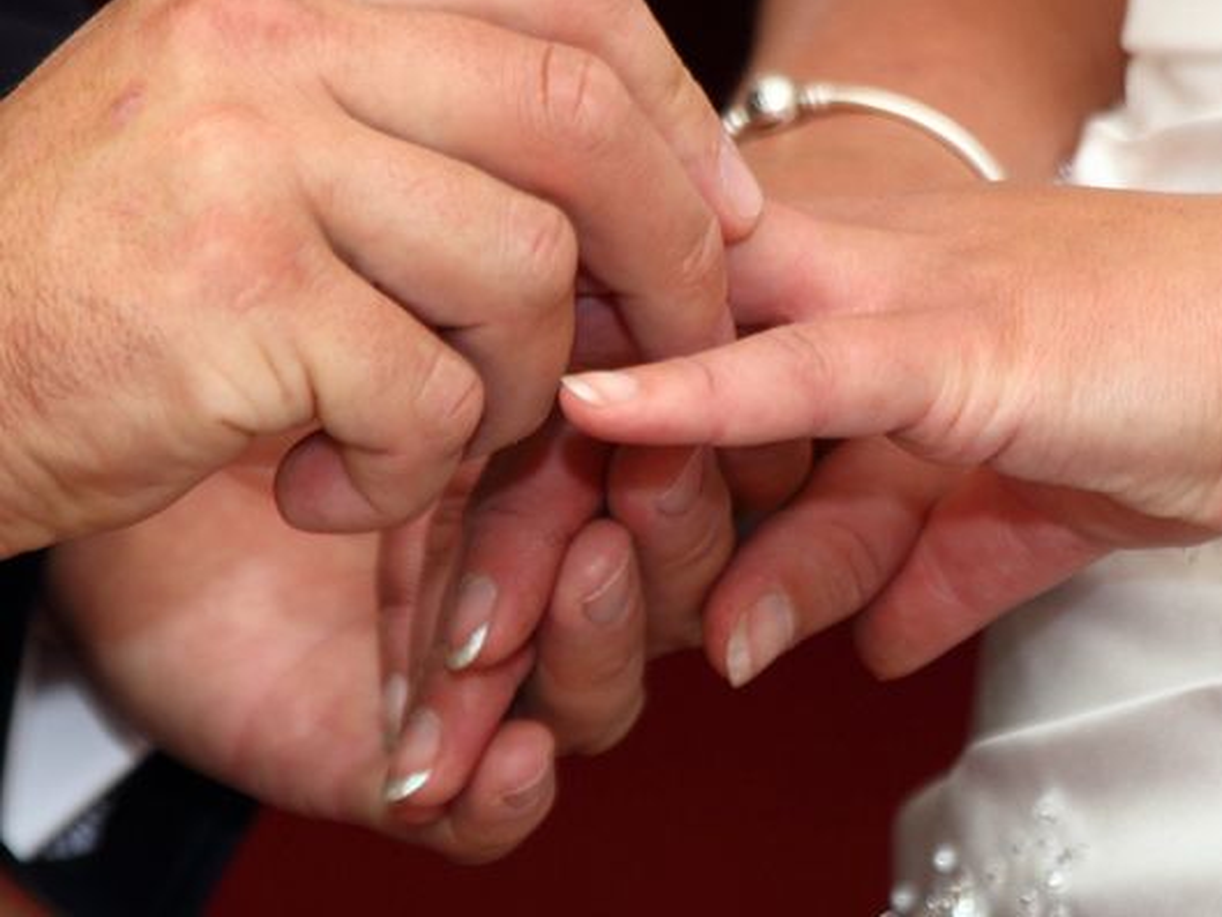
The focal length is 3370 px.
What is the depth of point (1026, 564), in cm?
58.1
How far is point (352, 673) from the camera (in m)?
0.623
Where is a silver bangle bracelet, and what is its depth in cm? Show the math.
Position in the image: (839, 98)
Opposite edges: (744, 95), (999, 162)
Size in the image = sqrt((999 - 744)^2 + (162 - 95)^2) = 264 px
Real size ≈ 5.0 cm
Depth = focal length * real size / size in the image = 3370 * 5.0 / 264 = 63.8 cm
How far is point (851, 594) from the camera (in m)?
0.601
